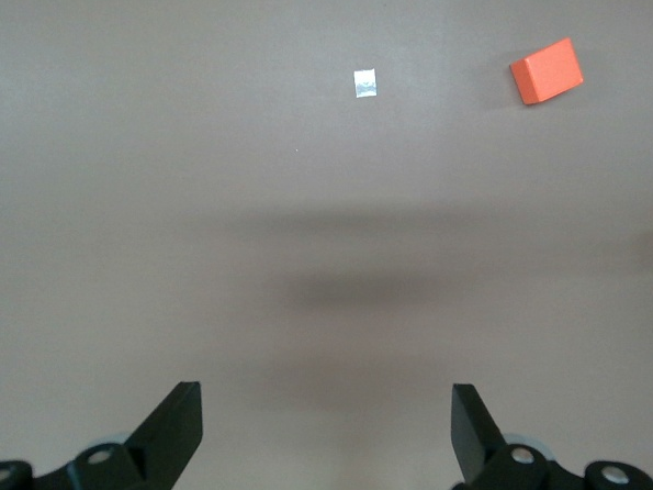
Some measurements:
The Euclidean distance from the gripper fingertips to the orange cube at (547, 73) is 0.42m.
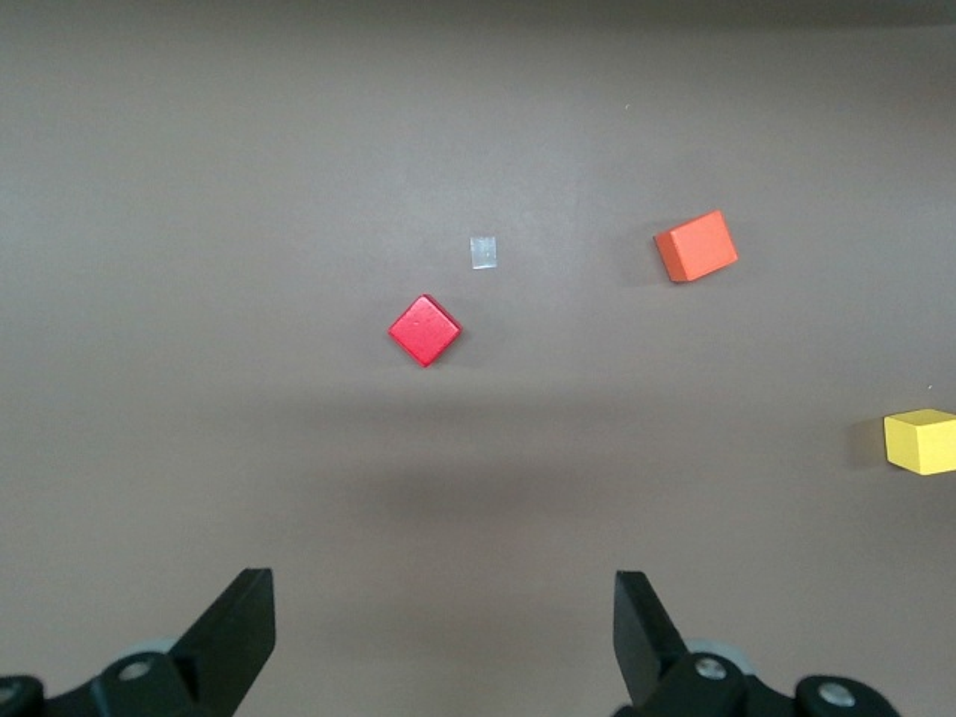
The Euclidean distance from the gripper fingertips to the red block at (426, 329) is 0.38m.
